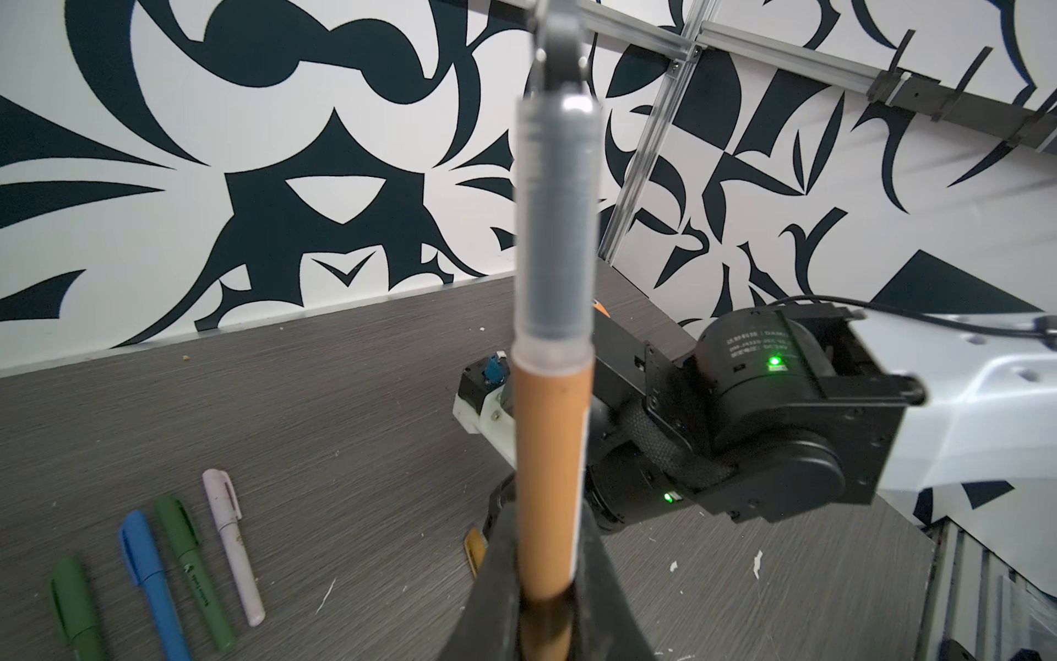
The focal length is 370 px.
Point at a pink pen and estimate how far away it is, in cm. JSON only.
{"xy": [214, 478], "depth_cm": 33.5}
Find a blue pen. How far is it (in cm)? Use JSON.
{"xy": [134, 535], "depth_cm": 29.3}
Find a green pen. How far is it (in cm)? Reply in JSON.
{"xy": [181, 533], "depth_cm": 30.4}
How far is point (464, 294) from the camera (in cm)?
65.2
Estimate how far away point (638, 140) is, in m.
0.794
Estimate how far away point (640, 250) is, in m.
0.878
